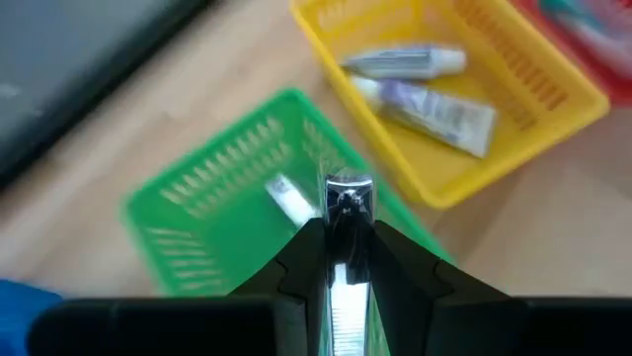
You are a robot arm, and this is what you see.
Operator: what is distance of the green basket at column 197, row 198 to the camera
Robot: 0.19 metres.
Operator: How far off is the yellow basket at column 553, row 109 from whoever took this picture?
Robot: 0.19 metres.
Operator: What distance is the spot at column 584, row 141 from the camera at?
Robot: 0.21 metres.
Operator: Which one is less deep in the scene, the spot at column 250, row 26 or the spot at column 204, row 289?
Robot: The spot at column 204, row 289.
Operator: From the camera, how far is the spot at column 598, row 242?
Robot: 0.19 metres.
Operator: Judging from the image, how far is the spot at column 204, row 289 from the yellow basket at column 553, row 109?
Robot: 0.22 metres.
